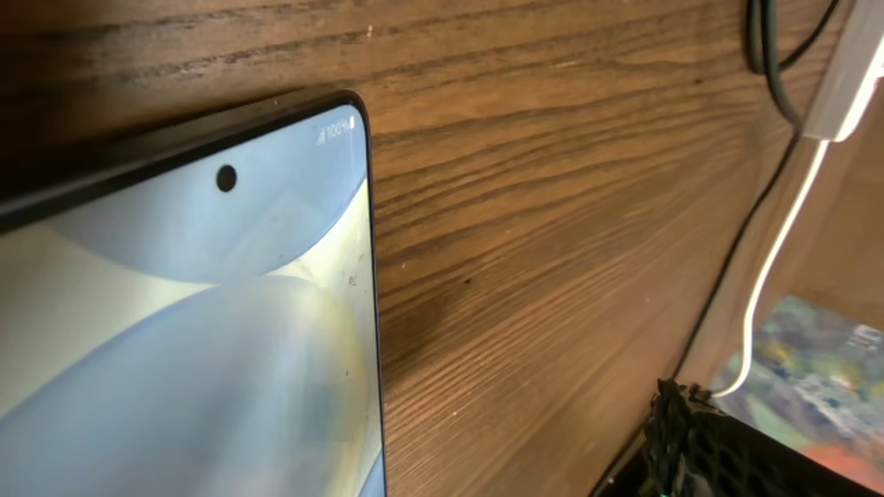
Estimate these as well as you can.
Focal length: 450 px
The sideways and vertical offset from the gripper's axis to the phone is 0.044m to the left and 0.017m up.
